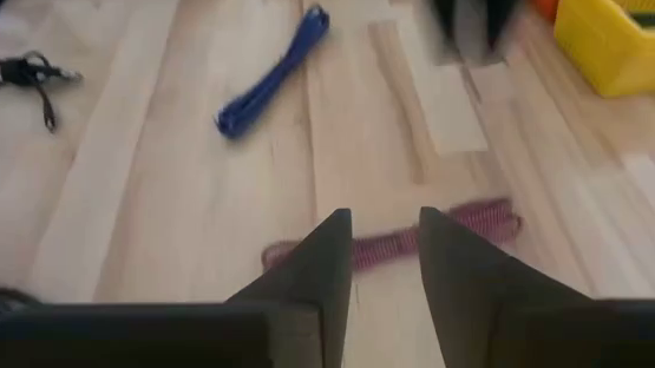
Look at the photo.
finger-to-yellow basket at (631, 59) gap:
27.5 cm
